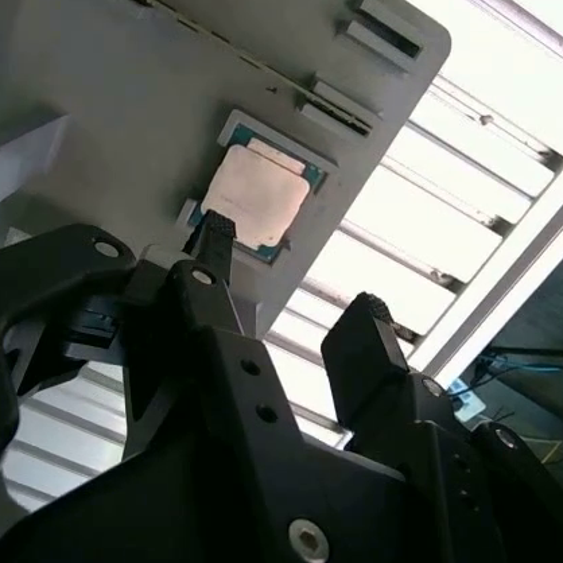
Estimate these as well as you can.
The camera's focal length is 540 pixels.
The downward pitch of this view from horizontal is 63 degrees.
